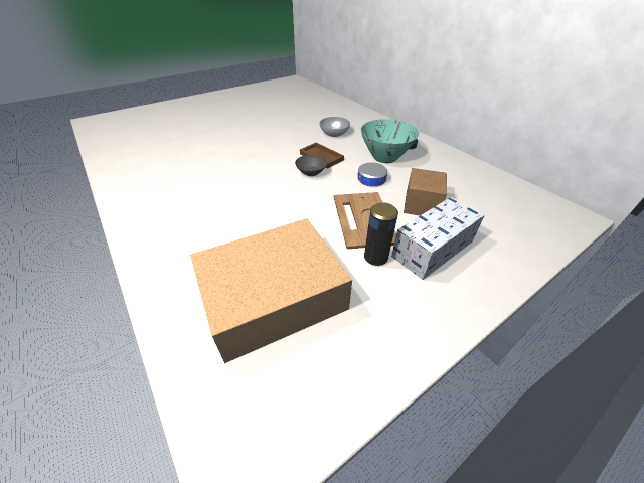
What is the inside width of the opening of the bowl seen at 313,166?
93 mm
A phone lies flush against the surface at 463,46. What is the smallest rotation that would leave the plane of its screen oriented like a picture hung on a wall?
0°
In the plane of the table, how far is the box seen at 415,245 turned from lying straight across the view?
39°
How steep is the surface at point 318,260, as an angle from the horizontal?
0°
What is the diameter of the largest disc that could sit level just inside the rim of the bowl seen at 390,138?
173 mm
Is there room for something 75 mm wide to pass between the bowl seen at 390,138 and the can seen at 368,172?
no
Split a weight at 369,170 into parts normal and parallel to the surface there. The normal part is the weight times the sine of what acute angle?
89°
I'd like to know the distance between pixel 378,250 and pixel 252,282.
262 mm
